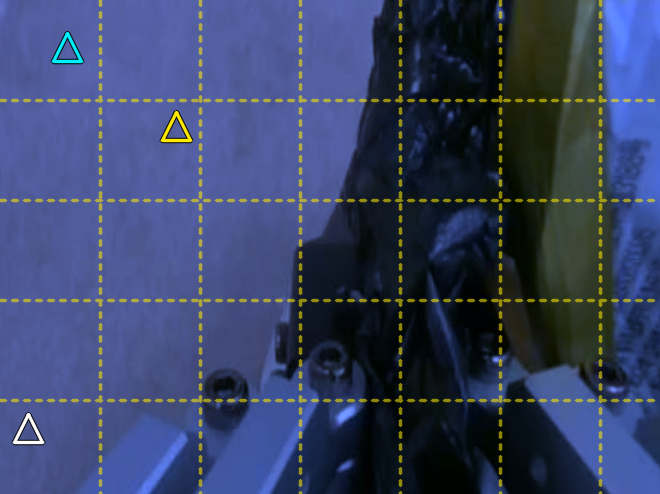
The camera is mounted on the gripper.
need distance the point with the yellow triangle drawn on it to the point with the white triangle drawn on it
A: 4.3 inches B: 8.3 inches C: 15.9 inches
B
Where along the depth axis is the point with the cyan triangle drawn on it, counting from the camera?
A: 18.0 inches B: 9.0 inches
A
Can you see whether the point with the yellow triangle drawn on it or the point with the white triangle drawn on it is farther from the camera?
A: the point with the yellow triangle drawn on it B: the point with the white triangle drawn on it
A
